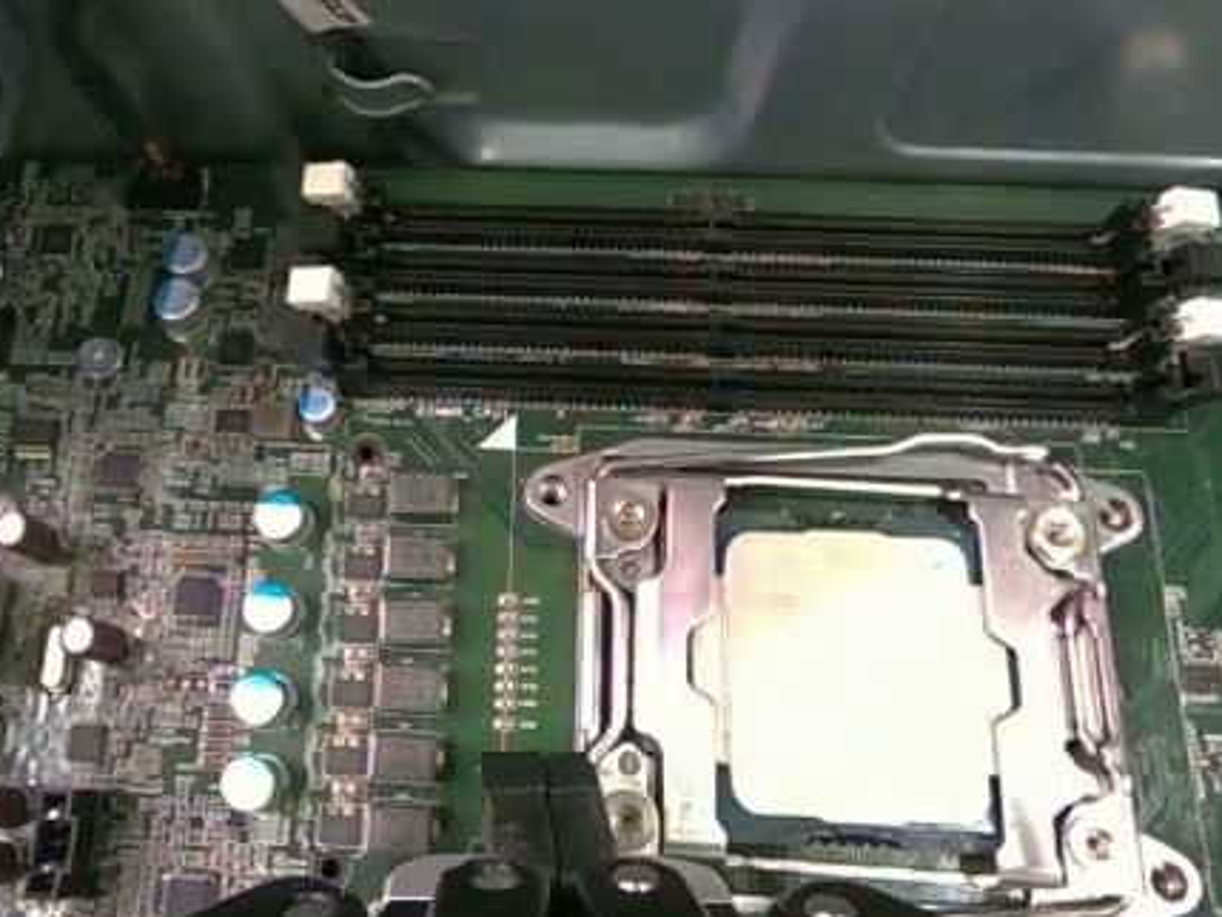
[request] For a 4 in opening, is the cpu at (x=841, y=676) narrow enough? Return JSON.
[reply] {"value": true}
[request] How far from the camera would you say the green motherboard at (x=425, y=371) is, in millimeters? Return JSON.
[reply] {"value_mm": 198}
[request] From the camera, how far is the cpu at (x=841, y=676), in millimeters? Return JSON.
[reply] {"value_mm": 173}
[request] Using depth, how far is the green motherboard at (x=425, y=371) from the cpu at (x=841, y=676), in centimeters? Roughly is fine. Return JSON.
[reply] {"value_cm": 8}
